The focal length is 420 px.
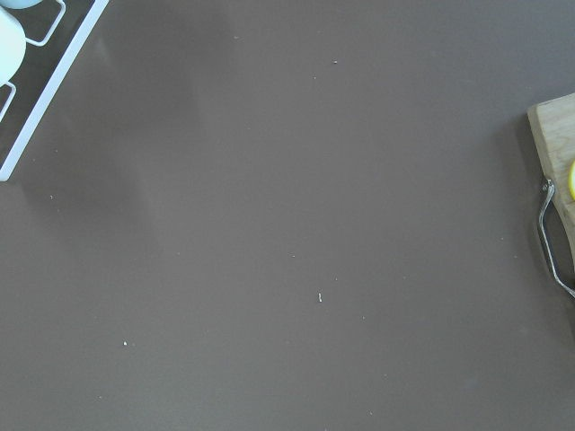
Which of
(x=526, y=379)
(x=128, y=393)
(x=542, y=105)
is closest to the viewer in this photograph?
(x=542, y=105)

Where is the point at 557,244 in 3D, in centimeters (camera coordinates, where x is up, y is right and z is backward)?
(-2.3, 23.0, -35.5)

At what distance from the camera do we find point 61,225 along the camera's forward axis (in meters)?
0.389

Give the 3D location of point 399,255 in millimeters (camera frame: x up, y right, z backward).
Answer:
(-33, 98, -367)

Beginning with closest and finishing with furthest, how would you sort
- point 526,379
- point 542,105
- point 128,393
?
point 542,105 → point 526,379 → point 128,393

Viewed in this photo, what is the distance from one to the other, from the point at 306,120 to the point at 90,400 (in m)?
0.332

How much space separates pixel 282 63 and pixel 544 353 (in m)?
0.340

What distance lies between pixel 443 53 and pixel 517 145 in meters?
0.100

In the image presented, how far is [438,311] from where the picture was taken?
367mm

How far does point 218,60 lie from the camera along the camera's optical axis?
369mm

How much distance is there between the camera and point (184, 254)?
381 mm

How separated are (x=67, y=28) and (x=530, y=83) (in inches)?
16.02

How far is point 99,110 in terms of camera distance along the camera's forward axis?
1.246 feet

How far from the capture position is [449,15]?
0.353 meters

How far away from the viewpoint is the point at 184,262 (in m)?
0.382

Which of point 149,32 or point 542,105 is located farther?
point 149,32

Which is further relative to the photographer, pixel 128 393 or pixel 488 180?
pixel 128 393

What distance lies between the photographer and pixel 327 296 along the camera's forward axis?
37.4 cm

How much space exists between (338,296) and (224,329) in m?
0.108

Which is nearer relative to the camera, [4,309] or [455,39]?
[455,39]

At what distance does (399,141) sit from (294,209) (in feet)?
0.356

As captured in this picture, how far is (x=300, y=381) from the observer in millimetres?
380

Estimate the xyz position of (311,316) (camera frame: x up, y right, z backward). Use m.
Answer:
(-0.089, 0.021, -0.376)
